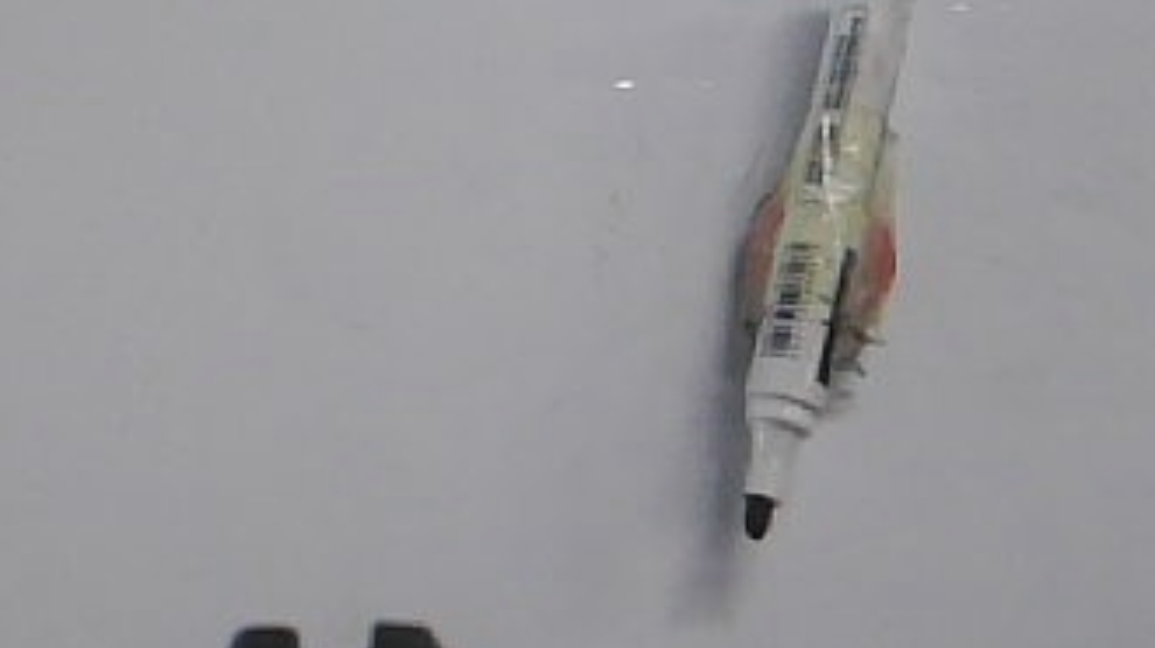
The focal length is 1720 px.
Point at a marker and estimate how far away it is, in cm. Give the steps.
Location: (824, 243)
Opposite edges: (764, 209), (889, 221)
Span in pixels = √((889 − 764)² + (221 − 209)²) = 126 px
Physical span ≈ 2.4 cm
Distance from the camera = focal length × physical span / span in pixels = 1720 × 2.4 / 126 = 32.8 cm
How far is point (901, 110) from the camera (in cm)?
36.7
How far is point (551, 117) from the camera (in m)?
0.363
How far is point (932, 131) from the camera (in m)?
0.366
